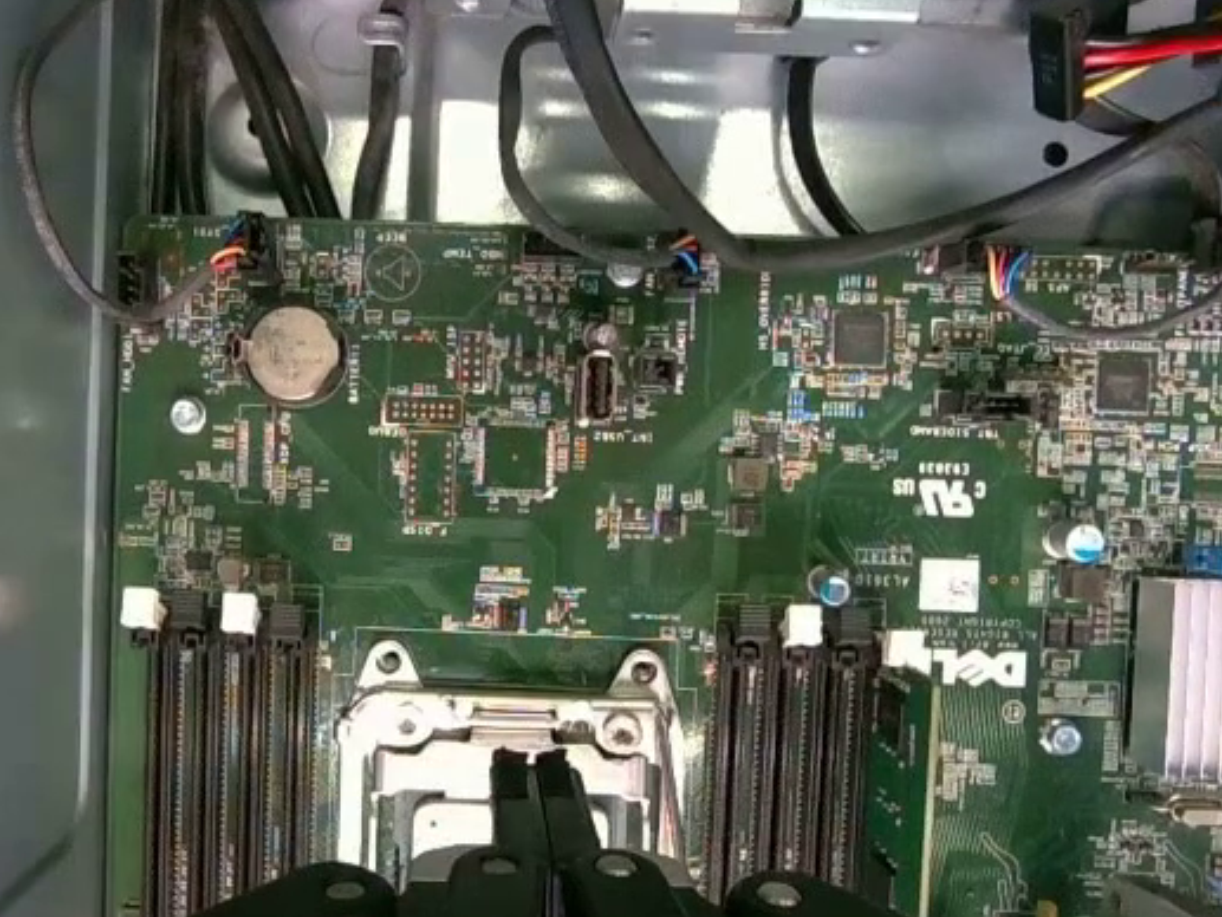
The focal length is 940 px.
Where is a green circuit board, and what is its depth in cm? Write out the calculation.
Pixel: (549, 471)
Edges: (117, 581), (1131, 591)
Apparent span = √((1131 − 117)² + (591 − 581)²) = 1014 px
Actual span ≈ 22.7 cm
Distance = focal length × actual span / apparent span = 940 × 22.7 / 1014 = 21.0 cm
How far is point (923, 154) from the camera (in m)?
0.22
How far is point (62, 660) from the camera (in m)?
0.19
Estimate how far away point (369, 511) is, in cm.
20.9
